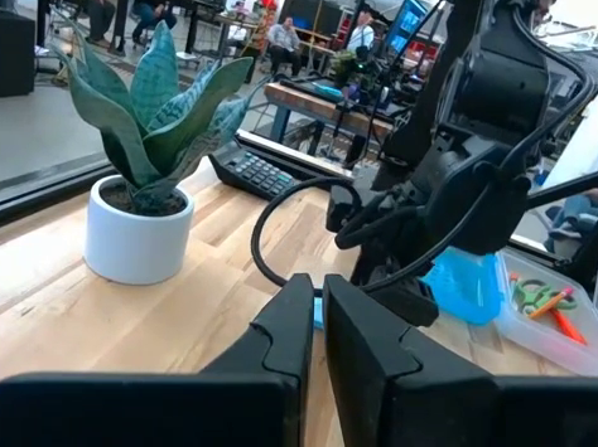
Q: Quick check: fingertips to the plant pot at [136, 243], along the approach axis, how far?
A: 25 cm
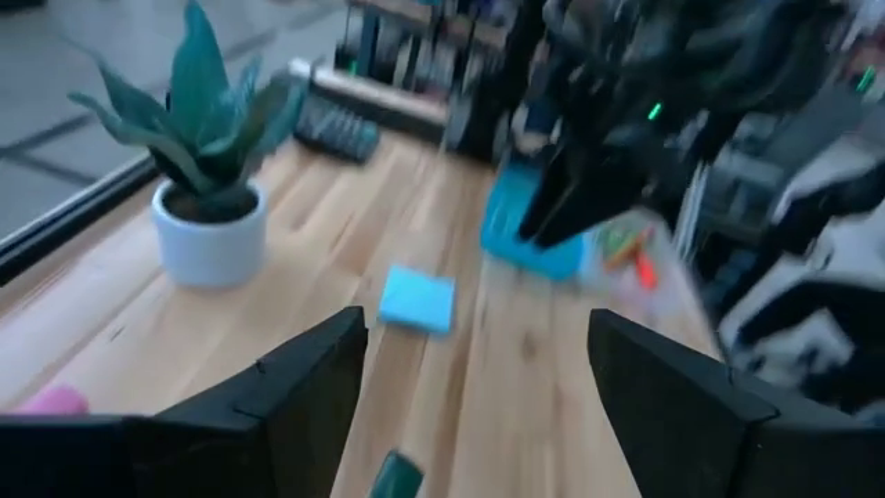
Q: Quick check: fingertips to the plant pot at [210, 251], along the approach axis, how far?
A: 29 cm
